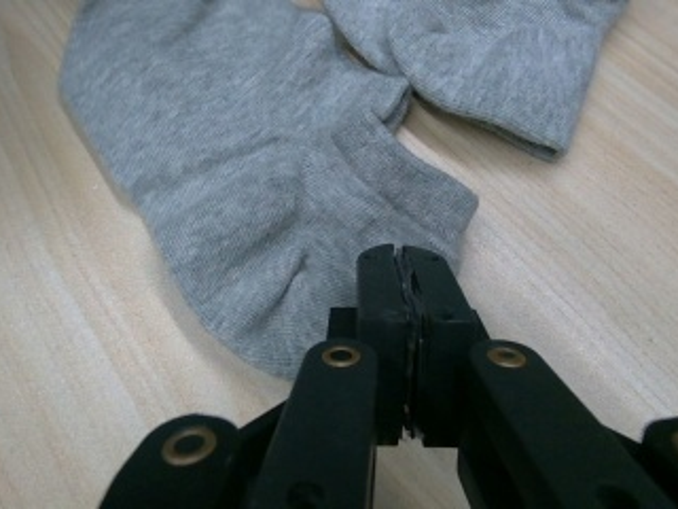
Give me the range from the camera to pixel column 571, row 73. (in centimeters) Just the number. 13.7
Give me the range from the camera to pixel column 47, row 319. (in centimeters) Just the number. 12.1
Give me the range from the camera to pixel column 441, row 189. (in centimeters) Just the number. 10.8
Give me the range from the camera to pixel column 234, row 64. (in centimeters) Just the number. 14.4
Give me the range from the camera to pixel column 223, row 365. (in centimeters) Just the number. 11.1
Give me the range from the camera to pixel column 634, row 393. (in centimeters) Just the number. 10.4
